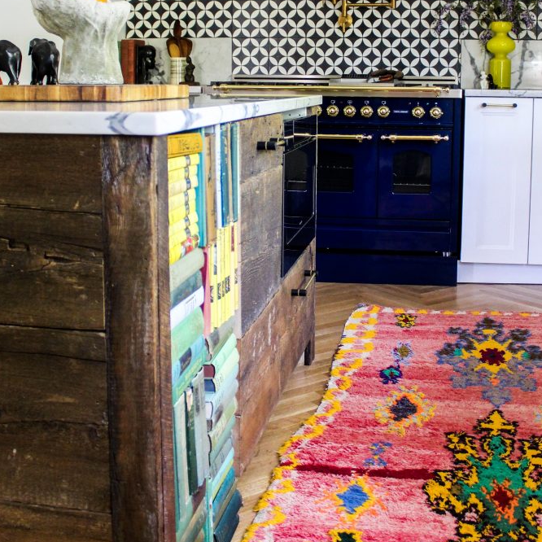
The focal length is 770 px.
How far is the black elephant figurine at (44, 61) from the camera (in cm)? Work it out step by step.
Edges: (41, 38), (42, 85)
Actual span: about 8.3 cm
Span in the image = sqrt((42 - 41)^2 + (85 - 38)^2) = 47 px
Depth = focal length * actual span / span in the image = 770 * 8.3 / 47 = 136.0 cm
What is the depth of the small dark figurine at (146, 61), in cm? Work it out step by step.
Edges: (146, 44), (145, 84)
Actual span: about 22.2 cm
Span in the image = sqrt((146 - 145)^2 + (84 - 44)^2) = 40 px
Depth = focal length * actual span / span in the image = 770 * 22.2 / 40 = 427.4 cm
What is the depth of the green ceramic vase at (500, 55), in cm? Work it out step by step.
Edges: (500, 21), (500, 89)
Actual span: about 36.2 cm
Span in the image = 89 - 21 = 68 px
Depth = focal length * actual span / span in the image = 770 * 36.2 / 68 = 409.9 cm
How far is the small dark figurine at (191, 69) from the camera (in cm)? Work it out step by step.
Edges: (187, 57), (192, 85)
Actual span: about 16.3 cm
Span in the image = sqrt((192 - 187)^2 + (85 - 57)^2) = 28 px
Depth = focal length * actual span / span in the image = 770 * 16.3 / 28 = 448.2 cm
